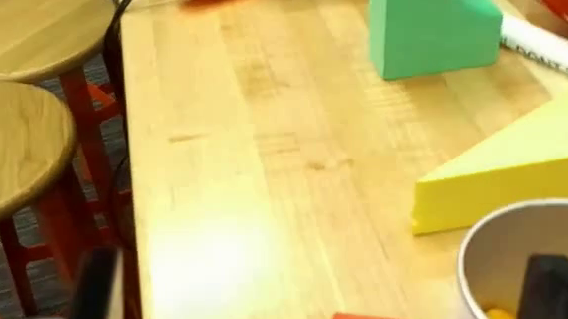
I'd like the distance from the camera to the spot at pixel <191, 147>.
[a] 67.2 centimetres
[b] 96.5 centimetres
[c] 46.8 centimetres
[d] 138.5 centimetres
[c] 46.8 centimetres
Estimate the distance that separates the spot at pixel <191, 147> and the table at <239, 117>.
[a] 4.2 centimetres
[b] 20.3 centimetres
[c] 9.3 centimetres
[a] 4.2 centimetres
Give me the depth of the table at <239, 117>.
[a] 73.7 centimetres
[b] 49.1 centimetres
[b] 49.1 centimetres
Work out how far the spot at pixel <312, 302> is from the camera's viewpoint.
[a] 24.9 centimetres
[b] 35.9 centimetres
[b] 35.9 centimetres
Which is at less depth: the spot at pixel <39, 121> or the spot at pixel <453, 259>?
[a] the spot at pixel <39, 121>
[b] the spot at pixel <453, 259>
[b] the spot at pixel <453, 259>
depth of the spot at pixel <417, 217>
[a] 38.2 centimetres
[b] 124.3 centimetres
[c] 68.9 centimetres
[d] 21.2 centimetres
[a] 38.2 centimetres
